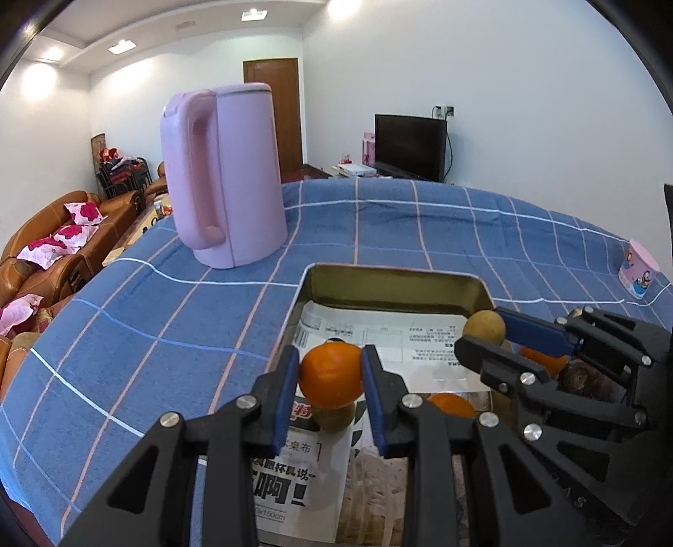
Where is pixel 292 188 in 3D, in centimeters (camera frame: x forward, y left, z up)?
(38.6, 5.8, 15.7)

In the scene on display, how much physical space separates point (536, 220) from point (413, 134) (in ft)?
4.84

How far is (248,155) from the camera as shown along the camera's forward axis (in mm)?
236

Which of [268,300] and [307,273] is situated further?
[268,300]

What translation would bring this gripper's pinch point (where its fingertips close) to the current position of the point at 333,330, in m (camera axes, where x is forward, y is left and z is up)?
(0.078, -0.004, 0.000)

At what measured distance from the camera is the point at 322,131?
307.2 centimetres

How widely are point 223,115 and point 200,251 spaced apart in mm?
168

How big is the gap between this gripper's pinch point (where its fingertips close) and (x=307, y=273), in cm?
8.4

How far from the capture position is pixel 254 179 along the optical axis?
0.843ft

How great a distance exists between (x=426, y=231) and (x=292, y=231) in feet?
0.62

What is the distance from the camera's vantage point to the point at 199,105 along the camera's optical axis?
0.535 ft

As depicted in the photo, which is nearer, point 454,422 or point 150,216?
point 454,422

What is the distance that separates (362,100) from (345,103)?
0.39 metres

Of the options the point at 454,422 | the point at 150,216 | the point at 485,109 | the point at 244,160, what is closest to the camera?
the point at 454,422

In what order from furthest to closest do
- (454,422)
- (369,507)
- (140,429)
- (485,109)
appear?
(485,109) → (140,429) → (369,507) → (454,422)

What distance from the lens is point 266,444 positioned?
63 millimetres

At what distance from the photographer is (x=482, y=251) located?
30.7 cm

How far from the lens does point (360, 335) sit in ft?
0.67

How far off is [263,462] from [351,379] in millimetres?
72

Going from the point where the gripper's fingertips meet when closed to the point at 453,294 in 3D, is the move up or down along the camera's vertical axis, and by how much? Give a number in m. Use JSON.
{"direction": "up", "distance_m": 0.029}

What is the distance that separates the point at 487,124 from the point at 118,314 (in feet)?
5.51

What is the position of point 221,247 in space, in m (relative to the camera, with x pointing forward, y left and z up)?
(0.276, 0.124, 0.046)

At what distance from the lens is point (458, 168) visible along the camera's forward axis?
54.08 inches

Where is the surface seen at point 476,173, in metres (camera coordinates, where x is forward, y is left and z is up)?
(1.256, -0.886, 0.687)

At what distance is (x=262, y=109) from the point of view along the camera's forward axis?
223 mm

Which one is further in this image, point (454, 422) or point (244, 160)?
point (244, 160)

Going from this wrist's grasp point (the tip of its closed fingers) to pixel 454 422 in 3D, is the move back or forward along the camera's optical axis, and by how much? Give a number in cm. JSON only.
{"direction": "back", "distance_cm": 6.2}
